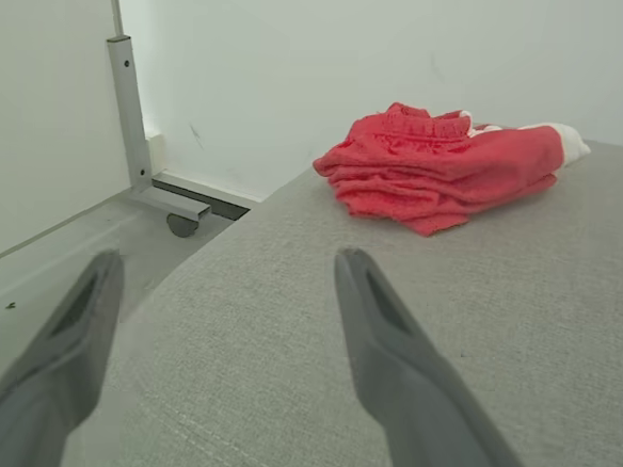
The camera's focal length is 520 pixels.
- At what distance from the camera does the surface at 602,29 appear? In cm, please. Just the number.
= 68.2
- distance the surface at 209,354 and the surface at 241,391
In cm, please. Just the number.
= 3.4
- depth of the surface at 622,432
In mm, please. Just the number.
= 260
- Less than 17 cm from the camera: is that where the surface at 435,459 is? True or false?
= true
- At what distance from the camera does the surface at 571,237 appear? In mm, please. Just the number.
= 385
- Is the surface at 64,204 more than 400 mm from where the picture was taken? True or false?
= true
